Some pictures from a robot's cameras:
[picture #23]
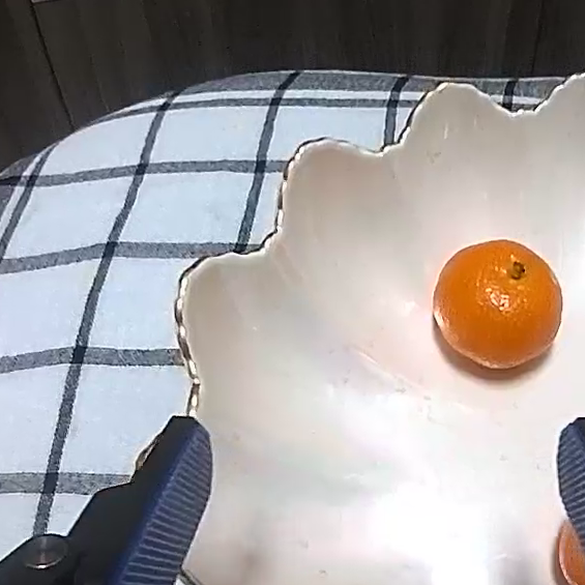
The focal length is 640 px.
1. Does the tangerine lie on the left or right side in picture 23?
right
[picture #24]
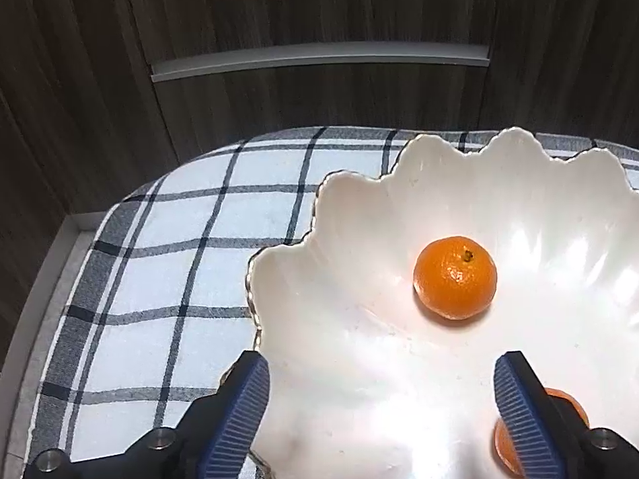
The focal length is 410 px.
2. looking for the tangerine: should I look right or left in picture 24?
right
